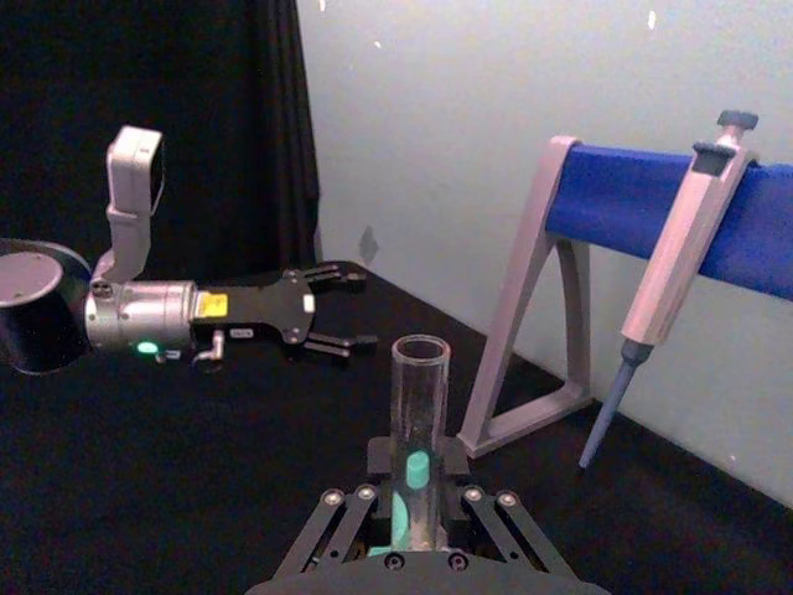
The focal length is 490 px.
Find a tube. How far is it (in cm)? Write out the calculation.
Pixel: (409, 476)
Edges: (392, 442), (440, 442)
Size in the image = 440 − 392 = 48 px
Physical size ≈ 1.4 cm
Depth = focal length × physical size / size in the image = 490 × 1.4 / 48 = 14.3 cm
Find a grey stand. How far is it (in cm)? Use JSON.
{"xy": [483, 433], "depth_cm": 43.2}
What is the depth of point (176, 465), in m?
0.417
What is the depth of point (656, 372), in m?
0.458
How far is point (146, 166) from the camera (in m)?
0.288
